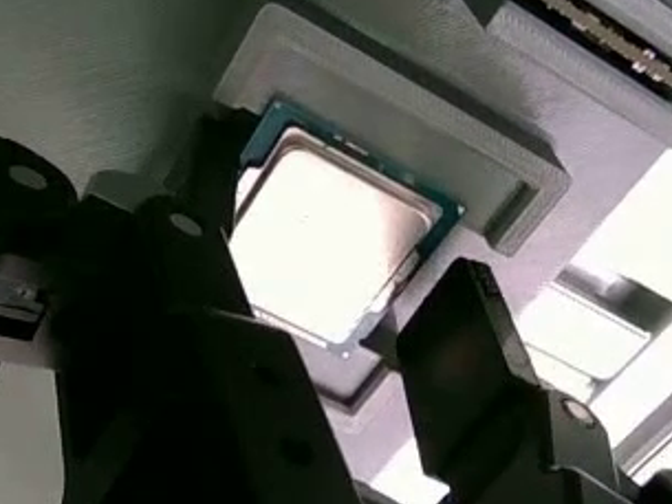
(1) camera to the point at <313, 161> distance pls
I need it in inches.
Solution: 5.5
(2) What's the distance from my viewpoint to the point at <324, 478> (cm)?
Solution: 7.8
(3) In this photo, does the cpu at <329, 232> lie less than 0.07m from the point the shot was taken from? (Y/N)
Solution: N
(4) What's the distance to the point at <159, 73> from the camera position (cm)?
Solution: 14.4
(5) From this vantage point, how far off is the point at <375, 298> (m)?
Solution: 0.154
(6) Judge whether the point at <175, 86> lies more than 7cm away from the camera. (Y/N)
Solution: Y
